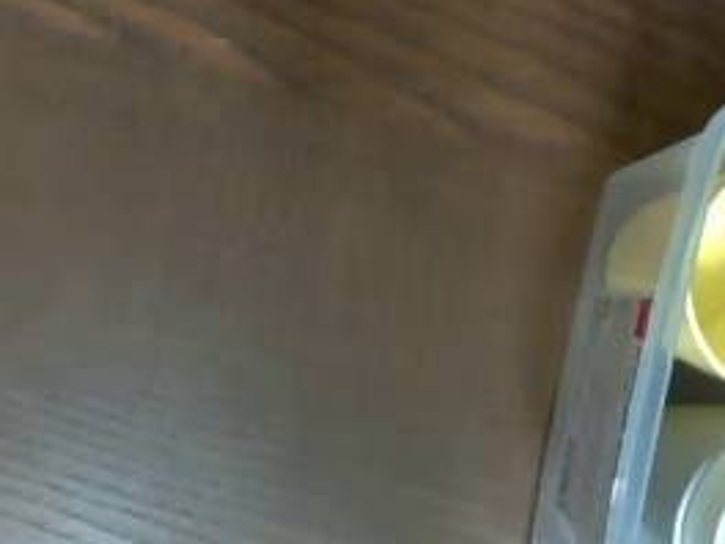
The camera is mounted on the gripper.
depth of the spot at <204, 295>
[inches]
12.8
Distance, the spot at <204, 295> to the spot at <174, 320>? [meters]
0.014
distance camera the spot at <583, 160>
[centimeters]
34.6
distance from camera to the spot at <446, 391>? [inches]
13.4
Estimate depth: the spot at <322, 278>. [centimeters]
33.3
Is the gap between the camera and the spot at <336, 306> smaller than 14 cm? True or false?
False
